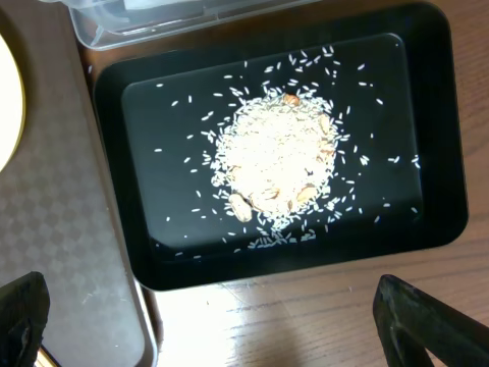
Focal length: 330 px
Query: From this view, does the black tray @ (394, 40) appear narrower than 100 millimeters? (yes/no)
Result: no
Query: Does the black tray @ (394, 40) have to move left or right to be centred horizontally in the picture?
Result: left
